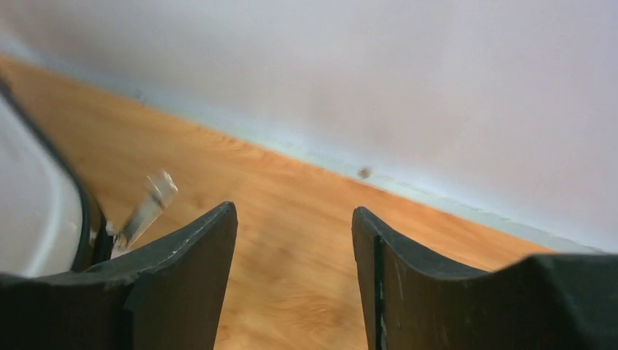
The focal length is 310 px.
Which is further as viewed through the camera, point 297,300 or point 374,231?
point 297,300

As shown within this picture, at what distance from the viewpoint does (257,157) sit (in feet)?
1.143

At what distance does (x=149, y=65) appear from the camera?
36.2 centimetres

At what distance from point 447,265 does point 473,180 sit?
262 millimetres

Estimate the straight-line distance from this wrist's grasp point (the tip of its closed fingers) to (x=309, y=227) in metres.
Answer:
0.161

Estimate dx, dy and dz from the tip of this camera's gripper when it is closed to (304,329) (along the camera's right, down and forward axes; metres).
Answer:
(0.005, 0.111, 0.108)

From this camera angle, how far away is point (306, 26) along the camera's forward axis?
0.243 metres

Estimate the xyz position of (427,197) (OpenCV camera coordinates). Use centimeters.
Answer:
(12.9, 2.5, 33.0)

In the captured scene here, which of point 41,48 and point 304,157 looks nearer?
point 304,157

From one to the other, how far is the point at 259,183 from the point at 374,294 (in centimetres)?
24.2

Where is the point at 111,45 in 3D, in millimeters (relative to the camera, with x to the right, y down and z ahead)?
(-226, -149, 360)

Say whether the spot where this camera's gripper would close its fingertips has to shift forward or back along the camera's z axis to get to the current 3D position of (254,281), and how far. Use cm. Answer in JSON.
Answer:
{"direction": "forward", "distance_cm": 12.8}

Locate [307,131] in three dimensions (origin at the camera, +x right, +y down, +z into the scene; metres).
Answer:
(0.001, -0.046, 0.346)

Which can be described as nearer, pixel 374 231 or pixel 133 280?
pixel 133 280

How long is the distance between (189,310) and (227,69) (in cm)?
27.2

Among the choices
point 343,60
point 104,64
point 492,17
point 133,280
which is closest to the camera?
point 133,280

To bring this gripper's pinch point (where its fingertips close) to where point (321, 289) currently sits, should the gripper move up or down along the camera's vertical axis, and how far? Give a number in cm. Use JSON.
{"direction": "down", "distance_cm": 8.4}

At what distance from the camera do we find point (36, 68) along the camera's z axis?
42.0cm

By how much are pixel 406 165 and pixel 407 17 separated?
15.8 centimetres

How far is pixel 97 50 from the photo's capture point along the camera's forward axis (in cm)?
37.7

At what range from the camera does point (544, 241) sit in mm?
308

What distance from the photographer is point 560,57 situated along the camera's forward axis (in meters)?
0.189

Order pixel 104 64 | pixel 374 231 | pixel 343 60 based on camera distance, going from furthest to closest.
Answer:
pixel 104 64 > pixel 343 60 > pixel 374 231

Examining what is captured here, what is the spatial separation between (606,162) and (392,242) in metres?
0.243

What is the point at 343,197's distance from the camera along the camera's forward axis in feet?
1.066

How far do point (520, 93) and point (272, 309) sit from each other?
0.252 m

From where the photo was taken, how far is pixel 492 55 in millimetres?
204
